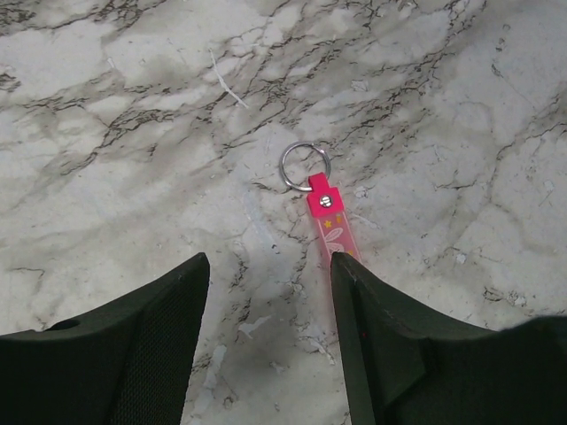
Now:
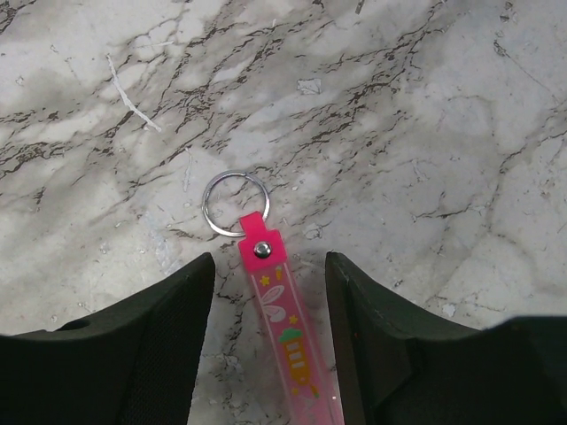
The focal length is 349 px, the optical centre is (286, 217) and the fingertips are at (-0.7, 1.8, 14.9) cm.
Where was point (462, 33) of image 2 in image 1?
[469, 57]
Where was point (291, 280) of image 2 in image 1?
[348, 224]
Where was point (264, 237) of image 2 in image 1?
[327, 192]
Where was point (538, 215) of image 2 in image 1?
[524, 192]
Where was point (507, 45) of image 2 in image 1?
[500, 68]
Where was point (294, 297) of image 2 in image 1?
[351, 236]
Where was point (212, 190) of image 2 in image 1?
[286, 156]
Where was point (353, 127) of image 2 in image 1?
[391, 117]
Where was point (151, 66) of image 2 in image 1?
[242, 60]
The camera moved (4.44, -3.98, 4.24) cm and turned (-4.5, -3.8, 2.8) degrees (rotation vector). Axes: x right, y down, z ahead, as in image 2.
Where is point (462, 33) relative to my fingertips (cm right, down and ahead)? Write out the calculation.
Match in image 1: (469, 57)
Lens distortion: small
With the camera's turn undone = (469, 57) rotated by (4.5, 3.8, -2.8) degrees = (499, 5)
Disparity in x = 499 - 462 = 37 px
Pixels from centre = 499 - 286 = 213 px
Depth = (focal length * move right - pixels from centre * move ahead) / disparity = (349 * 4.44 - 213 * 4.24) / 37 = (1549.56 - 903.12) / 37 = 646.44 / 37 = 17.5 cm
Right of the camera ≈ 8.9 cm
Down from the camera ≈ -9.4 cm
From the fingertips = (right, down, depth) - fingertips = (8.9, -9.4, 17.5) - (-0.7, 1.8, 14.9) = (9.6, -11.2, 2.6) cm
Is that point where the fingertips would close? no
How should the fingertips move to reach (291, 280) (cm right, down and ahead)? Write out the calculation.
Match in image 1: (348, 224)
Lens distortion: small
With the camera's turn undone = (348, 224) rotated by (4.5, 3.8, -2.8) degrees = (372, 193)
Disparity in y = 193 - 280 = -87 px
Pixels from centre = 193 - 217 = -24 px
Depth = (focal length * move down - pixels from centre * move ahead) / disparity = (349 * (-3.98) - (-24) * 4.24) / (-87) = (-1389.02 - (-101.76)) / (-87) = -1287.26 / (-87) = 14.8 cm
Right of the camera = (x - centre x) * depth / focal length = (291 - 286) * 14.8 / 349 = 0.2 cm
Down from the camera = (y - centre y) * depth / focal length = (280 - 217) * 14.8 / 349 = 2.7 cm
From the fingertips = (right, down, depth) - fingertips = (0.2, 2.7, 14.8) - (-0.7, 1.8, 14.9) = (0.9, 0.9, -0.1) cm
Is that point where the fingertips would close? yes
